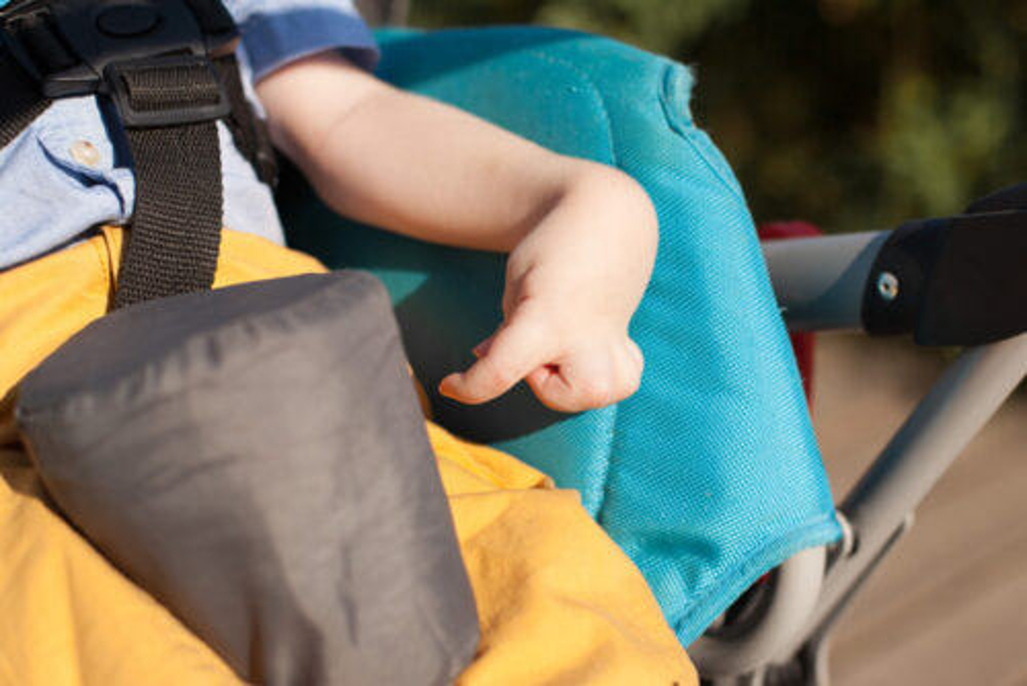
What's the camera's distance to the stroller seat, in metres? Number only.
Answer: 0.503
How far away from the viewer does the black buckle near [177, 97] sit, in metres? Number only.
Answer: 0.497
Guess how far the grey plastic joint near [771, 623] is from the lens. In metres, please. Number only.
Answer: 0.497
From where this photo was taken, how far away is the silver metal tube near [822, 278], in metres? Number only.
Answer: 0.526
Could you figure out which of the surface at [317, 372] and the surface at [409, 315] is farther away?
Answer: surface at [409, 315]
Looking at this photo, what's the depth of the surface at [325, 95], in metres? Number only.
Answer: 0.561
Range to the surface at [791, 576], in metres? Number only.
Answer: 0.488
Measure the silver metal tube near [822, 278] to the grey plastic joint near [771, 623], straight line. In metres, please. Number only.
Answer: 0.116
